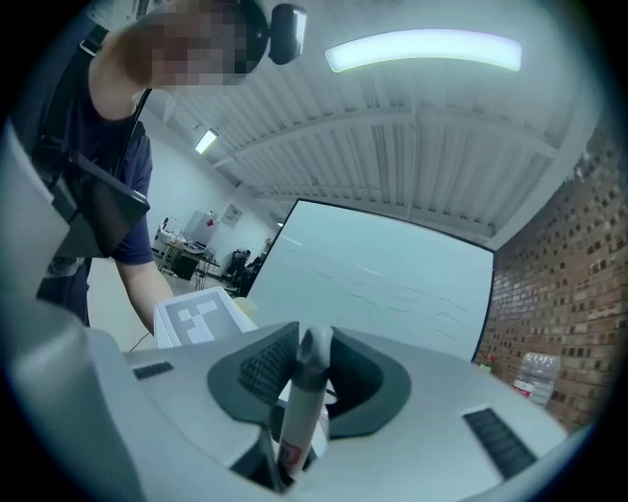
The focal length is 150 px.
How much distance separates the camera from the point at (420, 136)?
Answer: Maybe 43.1in.
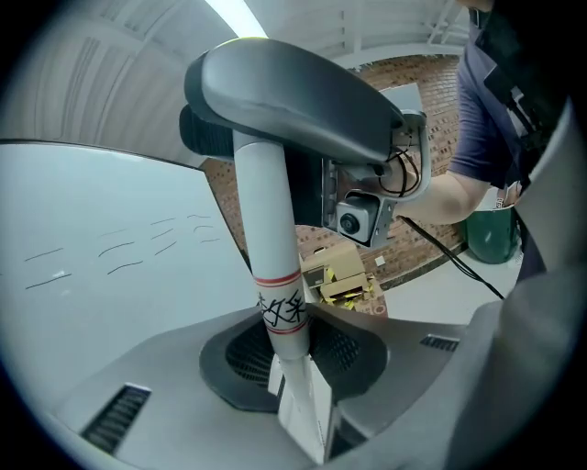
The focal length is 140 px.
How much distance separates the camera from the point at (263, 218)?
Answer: Maybe 2.4in.
